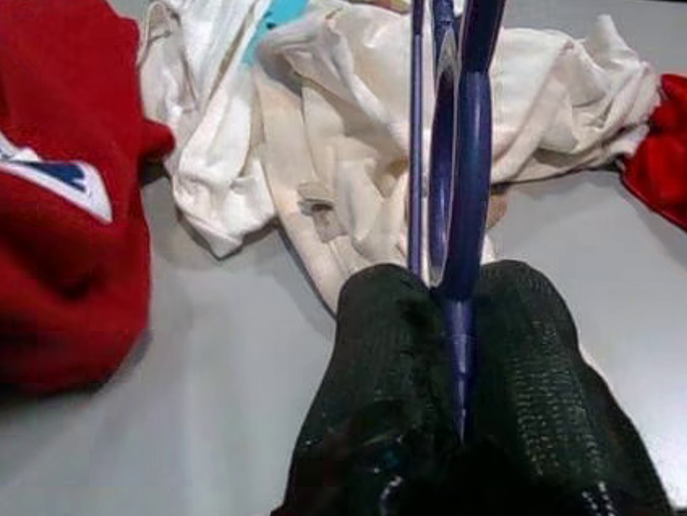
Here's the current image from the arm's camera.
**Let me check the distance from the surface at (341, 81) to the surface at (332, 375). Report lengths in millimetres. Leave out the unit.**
291

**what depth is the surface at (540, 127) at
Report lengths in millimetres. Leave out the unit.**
375

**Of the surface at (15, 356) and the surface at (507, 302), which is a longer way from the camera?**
surface at (15, 356)

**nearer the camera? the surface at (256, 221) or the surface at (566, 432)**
surface at (566, 432)

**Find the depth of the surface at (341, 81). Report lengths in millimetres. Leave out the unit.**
344

